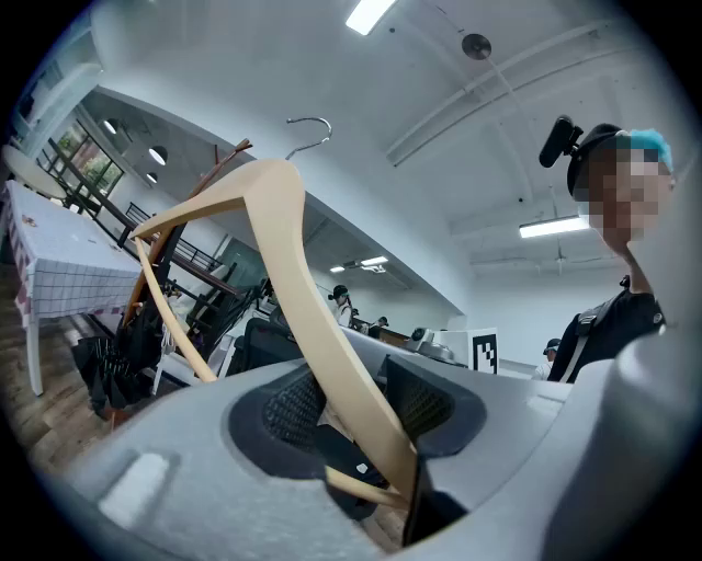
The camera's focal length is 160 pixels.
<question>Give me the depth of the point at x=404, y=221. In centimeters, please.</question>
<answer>214.5cm or so.</answer>
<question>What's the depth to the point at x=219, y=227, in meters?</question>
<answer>The camera is 5.024m from the point at x=219, y=227.</answer>
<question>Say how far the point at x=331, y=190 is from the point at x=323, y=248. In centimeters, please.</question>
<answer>Around 408.6cm.</answer>
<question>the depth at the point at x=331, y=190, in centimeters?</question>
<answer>Estimated at 169.0cm.</answer>
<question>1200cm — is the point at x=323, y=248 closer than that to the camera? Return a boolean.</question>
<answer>True</answer>
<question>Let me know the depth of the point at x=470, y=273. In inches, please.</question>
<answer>114.8in or so.</answer>
